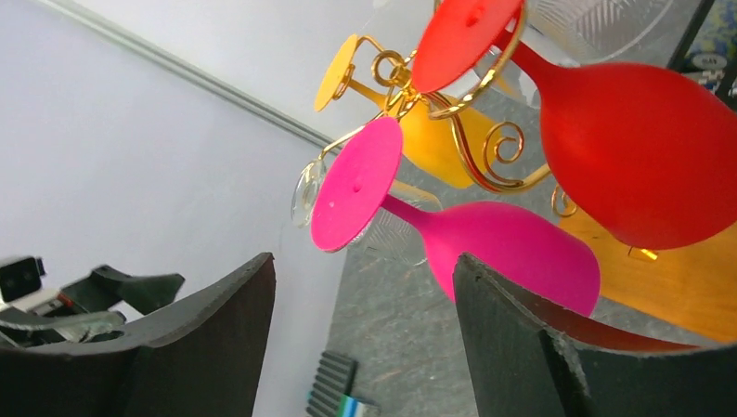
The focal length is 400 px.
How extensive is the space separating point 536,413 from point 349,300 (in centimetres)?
83.3

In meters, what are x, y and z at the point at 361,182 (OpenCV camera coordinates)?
(-0.003, -0.013, 0.199)

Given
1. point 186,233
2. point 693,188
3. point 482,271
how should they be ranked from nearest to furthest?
point 482,271 → point 693,188 → point 186,233

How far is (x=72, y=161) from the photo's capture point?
2.599 feet

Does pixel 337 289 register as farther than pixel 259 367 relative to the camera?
Yes

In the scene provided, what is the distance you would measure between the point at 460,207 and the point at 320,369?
71.4 centimetres

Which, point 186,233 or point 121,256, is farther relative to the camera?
point 186,233

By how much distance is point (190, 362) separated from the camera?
77mm

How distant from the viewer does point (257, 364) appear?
122mm

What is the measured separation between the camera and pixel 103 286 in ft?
1.535

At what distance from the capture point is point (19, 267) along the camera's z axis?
41.8cm

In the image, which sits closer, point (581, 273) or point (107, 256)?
point (581, 273)

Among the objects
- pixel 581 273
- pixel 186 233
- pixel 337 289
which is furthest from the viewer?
pixel 337 289

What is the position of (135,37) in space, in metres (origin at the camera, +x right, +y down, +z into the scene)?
(-0.519, -0.380, 0.892)

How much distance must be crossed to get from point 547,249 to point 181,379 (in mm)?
214

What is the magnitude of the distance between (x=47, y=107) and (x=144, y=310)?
589 mm

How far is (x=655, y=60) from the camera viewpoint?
0.479m

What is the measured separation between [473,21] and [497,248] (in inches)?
4.72

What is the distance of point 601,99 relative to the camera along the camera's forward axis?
18.5cm

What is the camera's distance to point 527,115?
63.3cm

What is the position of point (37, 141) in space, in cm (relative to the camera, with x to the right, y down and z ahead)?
(-63.6, -12.8, 76.6)

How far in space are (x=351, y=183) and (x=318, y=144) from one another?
923mm

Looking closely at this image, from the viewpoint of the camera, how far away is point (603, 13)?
0.224 meters
